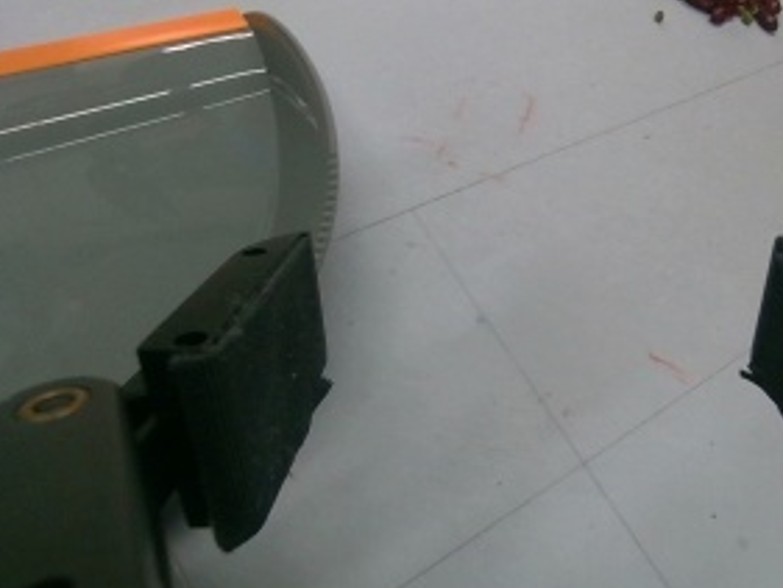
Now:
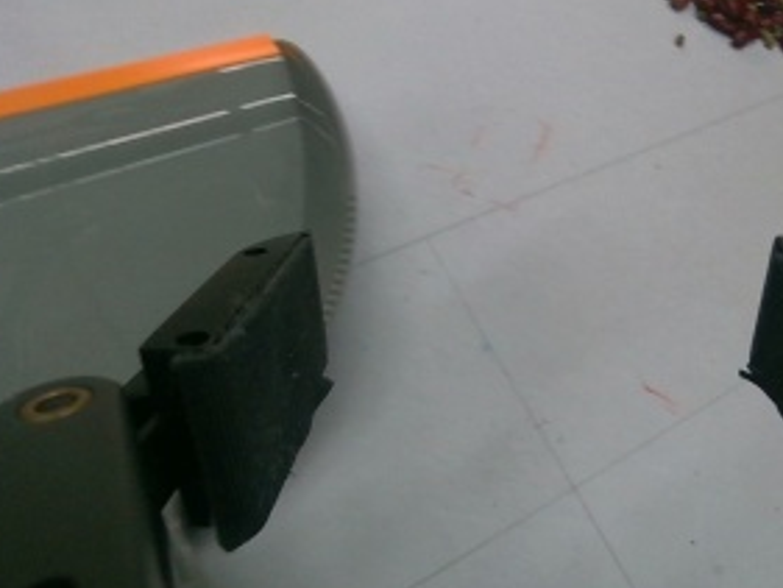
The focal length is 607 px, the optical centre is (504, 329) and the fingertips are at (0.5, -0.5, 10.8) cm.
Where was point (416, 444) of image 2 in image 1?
[412, 422]
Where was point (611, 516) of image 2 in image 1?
[626, 492]
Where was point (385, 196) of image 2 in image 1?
[367, 169]
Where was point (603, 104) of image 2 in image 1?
[587, 77]
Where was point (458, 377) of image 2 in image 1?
[453, 351]
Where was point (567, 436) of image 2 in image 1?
[572, 409]
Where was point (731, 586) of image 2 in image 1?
[757, 560]
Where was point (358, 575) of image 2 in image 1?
[355, 566]
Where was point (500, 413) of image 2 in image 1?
[499, 388]
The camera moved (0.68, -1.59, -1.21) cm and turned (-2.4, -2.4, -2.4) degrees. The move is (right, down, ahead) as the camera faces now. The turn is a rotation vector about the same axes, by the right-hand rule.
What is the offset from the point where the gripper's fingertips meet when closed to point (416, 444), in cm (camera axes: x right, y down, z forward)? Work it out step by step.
Match in image 1: (412, 422)
Lens distortion: small
With the camera's turn undone = (412, 422) rotated by (2.4, 2.4, 2.4) degrees = (435, 392)
Disparity in y = 392 − 444 = -52 px
Pixels from centre = 392 − 329 = 63 px
Depth = (focal length × move down − pixels from centre × move ahead) / disparity = (607 × (-1.59) − 63 × (-1.21)) / (-52) = (-965.13 − (-76.23)) / (-52) = -888.9 / (-52) = 17.1 cm
Right of the camera = (x − centre x) × depth / focal length = (416 − 504) × 17.1 / 607 = -2.5 cm
Down from the camera = (y − centre y) × depth / focal length = (444 − 329) × 17.1 / 607 = 3.2 cm
Offset = (right, down, depth) − fingertips = (-2.5, 3.2, 17.1) − (0.5, -0.5, 10.8) = (-3.0, 3.7, 6.3) cm
Between the fingers? no
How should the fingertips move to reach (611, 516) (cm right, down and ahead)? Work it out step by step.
Match in image 1: (626, 492)
Lens distortion: small
With the camera's turn undone = (626, 492) rotated by (2.4, 2.4, 2.4) degrees = (645, 472)
Disparity in y = 472 − 516 = -44 px
Pixels from centre = 472 − 329 = 143 px
Depth = (focal length × move down − pixels from centre × move ahead) / disparity = (607 × (-1.59) − 143 × (-1.21)) / (-44) = (-965.13 − (-173.03)) / (-44) = -792.1 / (-44) = 18.0 cm
Right of the camera = (x − centre x) × depth / focal length = (611 − 504) × 18.0 / 607 = 3.2 cm
Down from the camera = (y − centre y) × depth / focal length = (516 − 329) × 18.0 / 607 = 5.5 cm
Offset = (right, down, depth) − fingertips = (3.2, 5.5, 18.0) − (0.5, -0.5, 10.8) = (2.7, 6.0, 7.2) cm
Between the fingers? no
